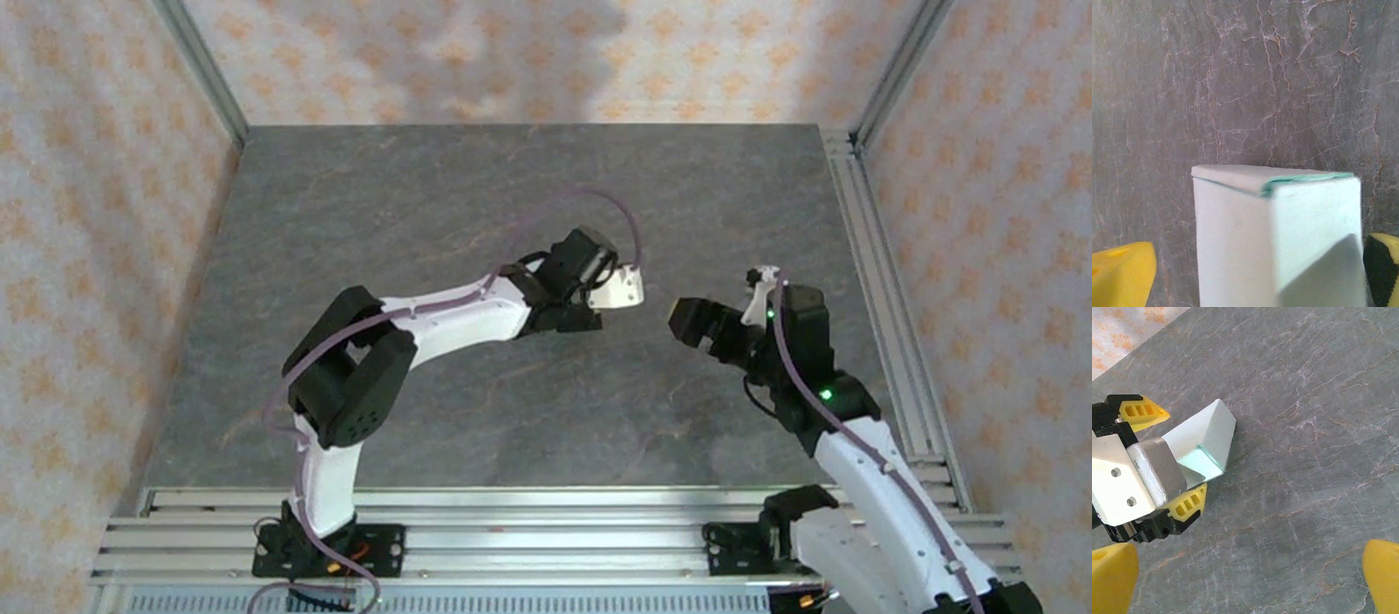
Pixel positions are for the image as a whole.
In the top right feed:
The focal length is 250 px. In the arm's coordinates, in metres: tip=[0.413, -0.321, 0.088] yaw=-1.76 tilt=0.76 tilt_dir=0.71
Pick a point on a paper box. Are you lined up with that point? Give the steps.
Paper box: pixel (1271, 237)
Going straight down, the gripper lands at: (1258, 247)
Offset right in the image ≈ 0.010 m
Offset up in the image ≈ 0.007 m
Image right, in the arm's axes = (cos(yaw), sin(yaw)) = (cos(-1.76), sin(-1.76)) = (-0.188, -0.982)
Image up, in the arm's axes = (-sin(yaw), cos(yaw)) = (0.982, -0.188)
Move = offset right × image right + offset up × image up = 0.010 × (-0.188, -0.982) + 0.007 × (0.982, -0.188) = (0.005, -0.011) m
Goal = tip + move = (0.413, -0.321) + (0.005, -0.011) = (0.418, -0.332) m
Distance to move = √(0.005² + (-0.011)²) = 0.012 m
Lined up (within 0.02 m)? 0.012 < 0.02, so yes
